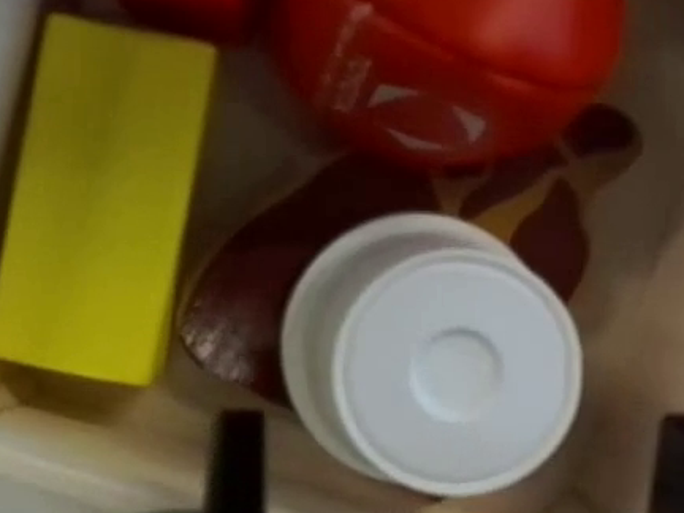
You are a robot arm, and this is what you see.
Is the coffee pod @ (459, 366) less than 7.6 centimetres away from where the picture was taken?

no

Point (421, 224) is how far from the camera, in cm?

about 19.7 centimetres

Work out which of point (630, 116) and the yellow block @ (100, 201) is closer to the camera.

the yellow block @ (100, 201)

Guess how far point (285, 72) is from the lens. (Unit: cm)

about 20.8 centimetres

What depth does the camera see point (385, 60) at, in cm?

about 18.8 centimetres

